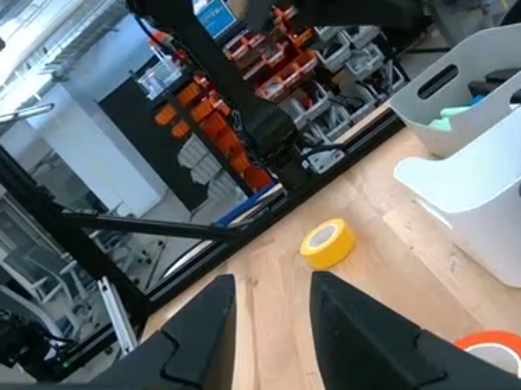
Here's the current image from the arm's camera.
In the direction the fingers point, how far is the orange tape ahead of the jaws?
[A] 6.5 centimeters
[B] 11.6 centimeters
[C] 20.9 centimeters
B

Advance the TCP 70 centimeters along its approach direction: would it remain short of the yellow roll?
[A] Yes
[B] No
B

Is the orange tape positioned to the left or right of the gripper in this frame?
[A] right
[B] left
A

lateral delta fingertips to the yellow roll
[A] 10.2 centimeters to the left
[B] 10.2 centimeters to the right
B

Self-check: in my camera frame, up or down to aim at the orange tape?
[A] up
[B] down
B

